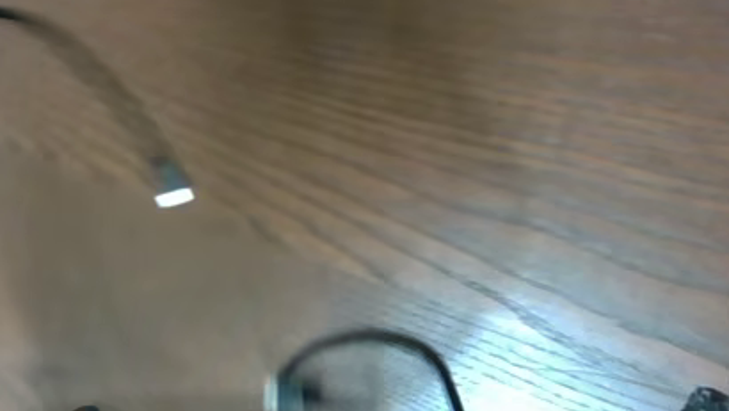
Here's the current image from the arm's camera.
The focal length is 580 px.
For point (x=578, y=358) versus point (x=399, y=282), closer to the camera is point (x=578, y=358).
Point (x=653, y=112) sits 23.3 cm from the camera.
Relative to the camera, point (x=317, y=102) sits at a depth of 32.7 cm.
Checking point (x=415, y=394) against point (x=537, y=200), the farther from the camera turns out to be point (x=415, y=394).
